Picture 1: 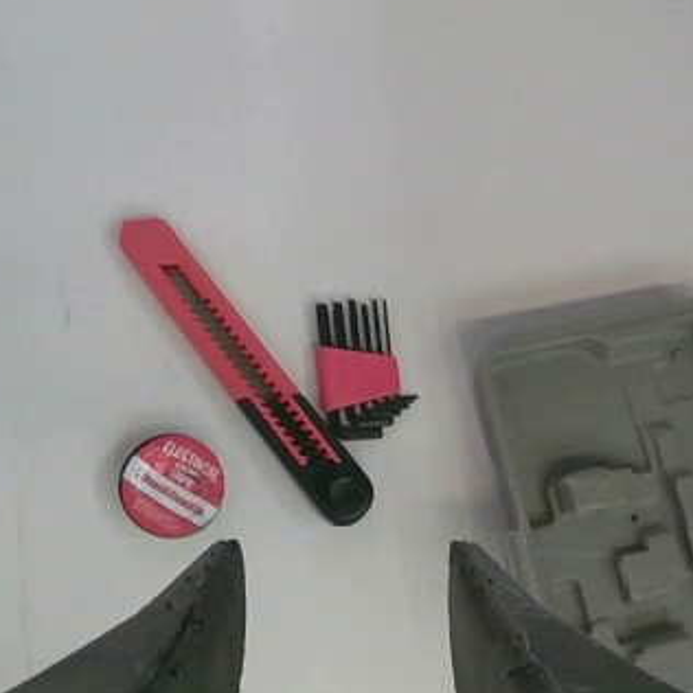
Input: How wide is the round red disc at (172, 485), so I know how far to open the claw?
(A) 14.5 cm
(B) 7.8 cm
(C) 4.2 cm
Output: C
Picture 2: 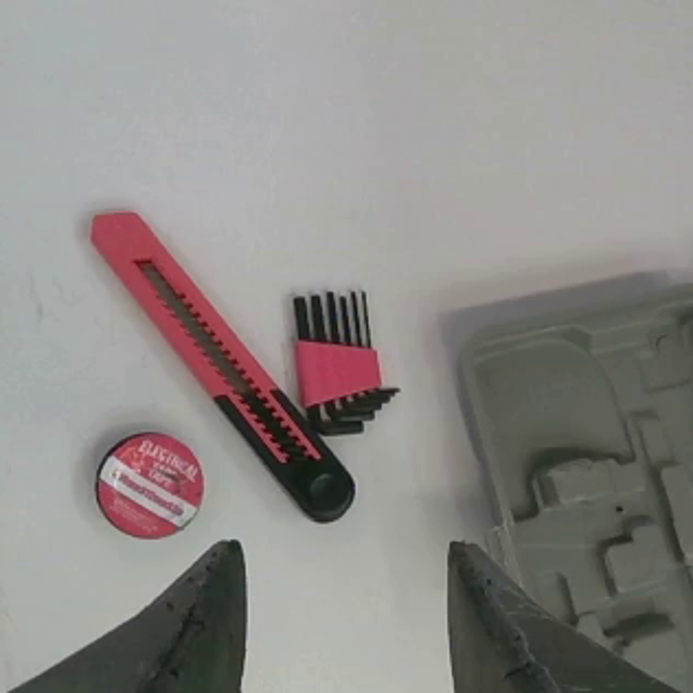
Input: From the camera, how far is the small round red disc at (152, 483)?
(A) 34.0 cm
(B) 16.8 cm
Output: A
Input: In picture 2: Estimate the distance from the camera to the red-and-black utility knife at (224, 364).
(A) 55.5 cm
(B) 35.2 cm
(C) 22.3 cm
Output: B
